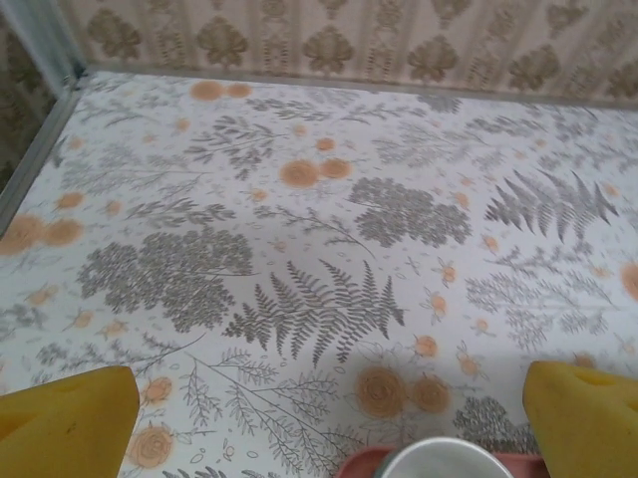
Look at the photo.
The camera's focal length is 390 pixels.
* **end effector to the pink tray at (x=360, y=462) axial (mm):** 110
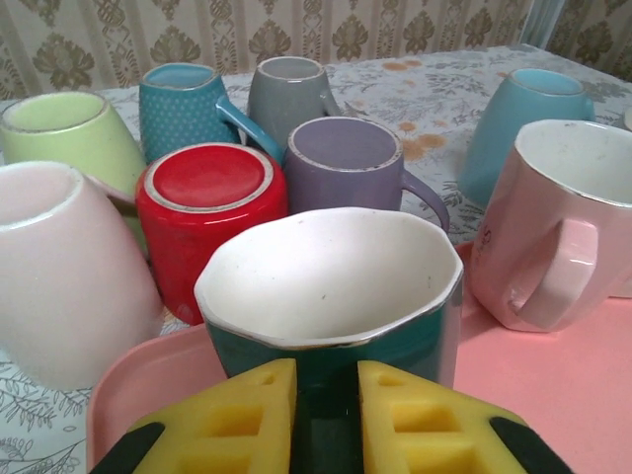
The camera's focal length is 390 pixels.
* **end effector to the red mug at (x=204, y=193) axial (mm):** 122
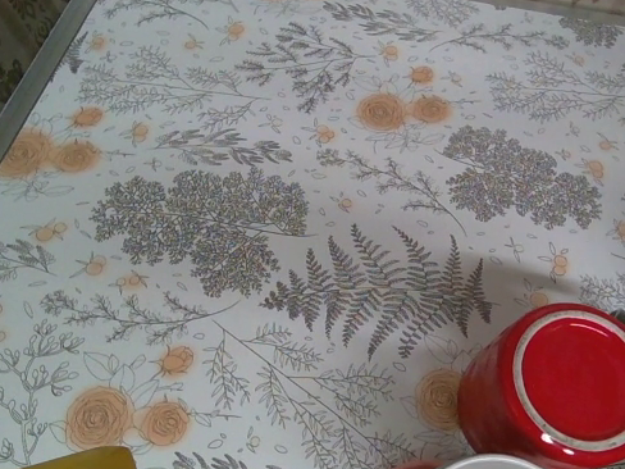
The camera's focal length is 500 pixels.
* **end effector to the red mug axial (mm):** 124
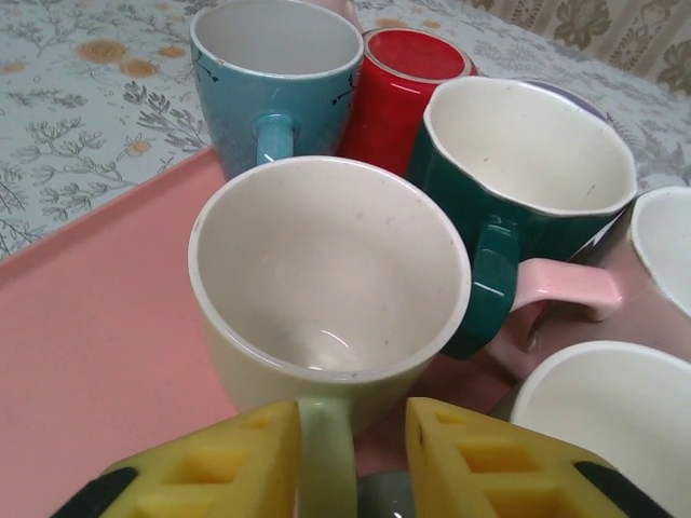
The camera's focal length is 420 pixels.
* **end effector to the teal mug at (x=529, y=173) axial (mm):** 115
